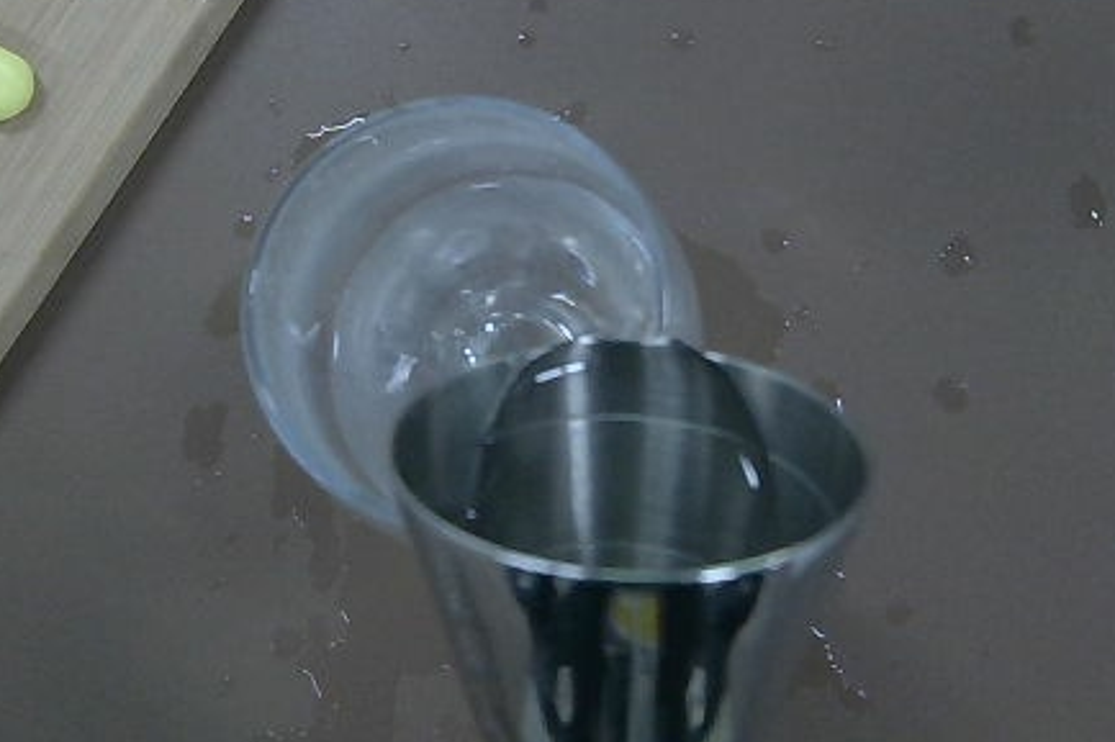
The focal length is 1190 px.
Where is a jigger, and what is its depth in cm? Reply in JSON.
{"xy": [633, 509], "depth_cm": 16.8}
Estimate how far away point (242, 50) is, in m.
0.394
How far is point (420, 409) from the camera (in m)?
0.166
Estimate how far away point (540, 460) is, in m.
0.171
